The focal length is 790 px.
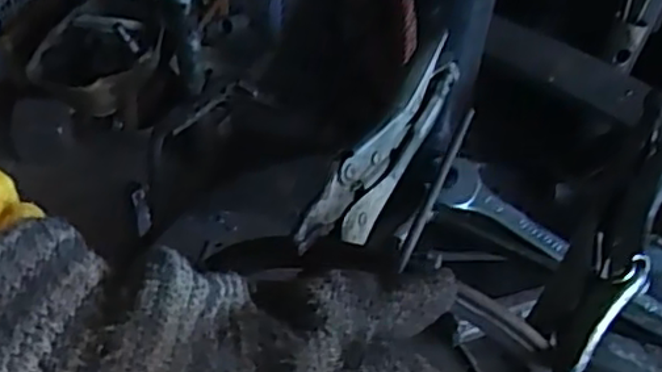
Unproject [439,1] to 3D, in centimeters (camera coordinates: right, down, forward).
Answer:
(6.2, -10.5, 45.5)

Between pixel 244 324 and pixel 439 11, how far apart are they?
26.0cm

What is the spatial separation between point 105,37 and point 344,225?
137.6 centimetres

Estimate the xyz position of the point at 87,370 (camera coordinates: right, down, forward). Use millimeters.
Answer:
(-70, 53, 229)

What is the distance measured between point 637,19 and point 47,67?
4.467 feet

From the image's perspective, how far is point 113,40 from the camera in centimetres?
162.4

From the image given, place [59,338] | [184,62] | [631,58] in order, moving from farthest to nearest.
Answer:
1. [184,62]
2. [631,58]
3. [59,338]

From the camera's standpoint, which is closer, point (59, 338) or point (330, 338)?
point (59, 338)

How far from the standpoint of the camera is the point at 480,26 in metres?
0.476

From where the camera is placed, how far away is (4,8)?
1.715m

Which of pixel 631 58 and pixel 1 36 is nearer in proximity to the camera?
pixel 631 58

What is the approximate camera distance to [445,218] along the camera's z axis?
526 millimetres

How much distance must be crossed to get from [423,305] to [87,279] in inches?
5.09

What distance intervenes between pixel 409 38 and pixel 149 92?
1201 mm

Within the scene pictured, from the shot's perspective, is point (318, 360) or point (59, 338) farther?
point (318, 360)

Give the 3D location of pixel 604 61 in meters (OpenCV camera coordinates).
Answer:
(0.201, -0.091, 0.579)

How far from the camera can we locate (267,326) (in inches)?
10.63

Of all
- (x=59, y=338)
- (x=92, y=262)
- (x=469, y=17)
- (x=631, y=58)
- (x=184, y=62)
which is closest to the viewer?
(x=59, y=338)

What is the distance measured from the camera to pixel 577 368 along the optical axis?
1.059 feet

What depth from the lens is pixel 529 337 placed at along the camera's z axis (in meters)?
0.335

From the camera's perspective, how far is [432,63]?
1.396 ft

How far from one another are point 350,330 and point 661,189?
0.642 feet

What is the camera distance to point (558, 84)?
0.548 meters
